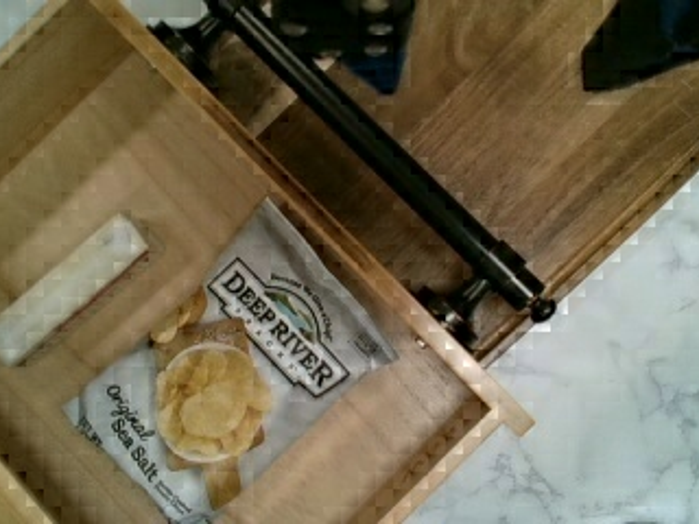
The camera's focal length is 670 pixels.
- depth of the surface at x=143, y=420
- It's roughly 0.417m from the lens.
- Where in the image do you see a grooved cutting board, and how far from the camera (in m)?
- I can't tell, because I don't see any grooved cutting board.
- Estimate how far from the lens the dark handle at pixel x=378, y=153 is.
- Depth: 0.392m.
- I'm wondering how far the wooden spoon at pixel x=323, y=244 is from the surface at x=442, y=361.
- This photo doesn't show any wooden spoon.
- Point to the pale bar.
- x=66, y=287
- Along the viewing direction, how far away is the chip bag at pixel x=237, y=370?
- 0.406m from the camera.
